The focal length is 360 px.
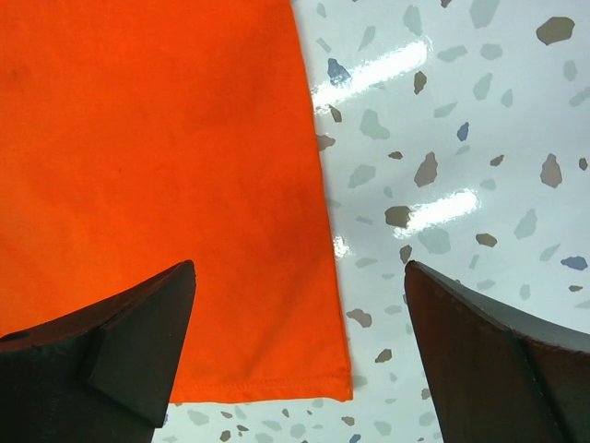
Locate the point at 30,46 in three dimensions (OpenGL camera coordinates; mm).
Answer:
(-189, 125, -249)

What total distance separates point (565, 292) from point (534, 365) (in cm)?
21.7

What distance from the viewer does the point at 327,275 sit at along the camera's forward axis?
25.9 cm

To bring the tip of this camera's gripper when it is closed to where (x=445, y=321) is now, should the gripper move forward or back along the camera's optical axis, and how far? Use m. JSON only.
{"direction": "back", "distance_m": 0.041}

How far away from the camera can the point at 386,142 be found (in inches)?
9.13

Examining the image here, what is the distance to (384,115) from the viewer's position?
0.228 meters

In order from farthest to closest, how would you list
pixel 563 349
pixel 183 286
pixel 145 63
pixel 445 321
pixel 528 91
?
pixel 145 63 → pixel 528 91 → pixel 183 286 → pixel 445 321 → pixel 563 349

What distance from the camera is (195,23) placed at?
0.229m

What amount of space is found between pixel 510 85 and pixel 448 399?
0.623ft

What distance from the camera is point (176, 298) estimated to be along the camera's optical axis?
12.7 centimetres

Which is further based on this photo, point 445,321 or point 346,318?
point 346,318

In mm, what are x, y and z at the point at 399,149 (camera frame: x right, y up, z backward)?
(62, 50, -232)

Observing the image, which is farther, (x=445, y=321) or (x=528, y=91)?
(x=528, y=91)

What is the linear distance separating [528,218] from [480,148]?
5.5 centimetres

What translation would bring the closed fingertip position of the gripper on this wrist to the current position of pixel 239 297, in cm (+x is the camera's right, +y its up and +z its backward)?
(-4.6, -3.5, -12.5)

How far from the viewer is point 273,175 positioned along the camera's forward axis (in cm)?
24.6

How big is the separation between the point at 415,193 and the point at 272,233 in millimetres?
101

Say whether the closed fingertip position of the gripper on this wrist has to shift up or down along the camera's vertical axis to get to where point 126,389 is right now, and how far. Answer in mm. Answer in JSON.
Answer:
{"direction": "down", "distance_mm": 24}

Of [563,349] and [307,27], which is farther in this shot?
[307,27]

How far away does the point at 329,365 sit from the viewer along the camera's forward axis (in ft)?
0.914

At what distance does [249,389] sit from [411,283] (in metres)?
0.208

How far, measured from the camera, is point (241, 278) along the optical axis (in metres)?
0.270

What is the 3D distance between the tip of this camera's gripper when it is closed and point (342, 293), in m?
0.122

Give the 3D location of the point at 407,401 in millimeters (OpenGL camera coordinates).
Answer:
(81, -135, -278)

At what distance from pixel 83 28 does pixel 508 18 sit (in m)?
0.267

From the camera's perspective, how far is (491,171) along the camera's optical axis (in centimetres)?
22.7

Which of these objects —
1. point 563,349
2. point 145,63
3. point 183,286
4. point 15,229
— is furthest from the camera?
point 15,229
